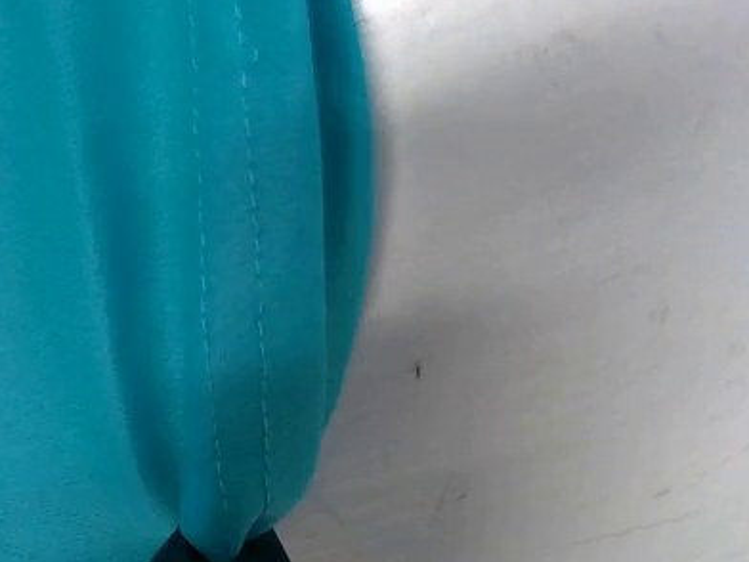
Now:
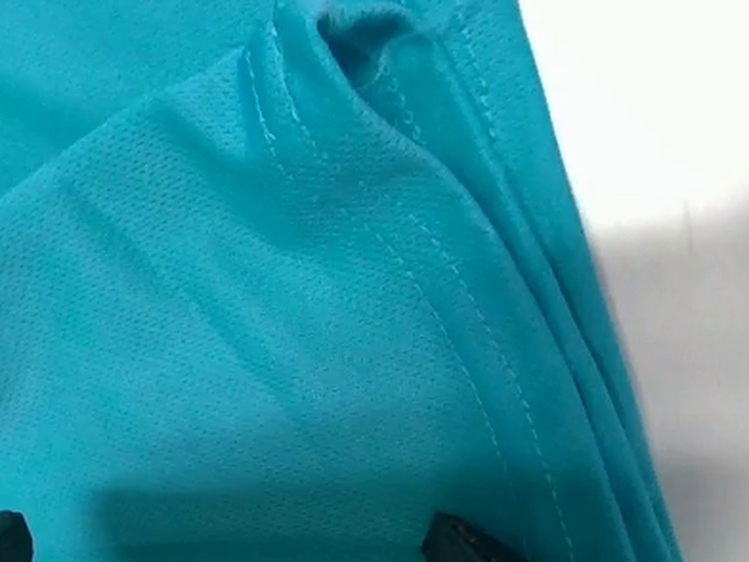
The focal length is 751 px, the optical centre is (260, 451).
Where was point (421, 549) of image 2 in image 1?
moved
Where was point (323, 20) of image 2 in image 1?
out of view
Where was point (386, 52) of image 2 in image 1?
out of view
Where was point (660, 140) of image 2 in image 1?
out of view
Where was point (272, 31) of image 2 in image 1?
out of view
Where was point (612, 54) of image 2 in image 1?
out of view
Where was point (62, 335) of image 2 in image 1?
out of view
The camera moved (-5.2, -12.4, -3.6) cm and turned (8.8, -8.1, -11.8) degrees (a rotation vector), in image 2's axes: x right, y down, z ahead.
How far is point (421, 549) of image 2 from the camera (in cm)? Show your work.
In image 1: it moved, so can't triangulate
Estimated depth ≈ 14.8 cm
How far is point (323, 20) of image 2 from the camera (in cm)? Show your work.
In image 1: out of view, so can't triangulate
Estimated depth ≈ 12.3 cm
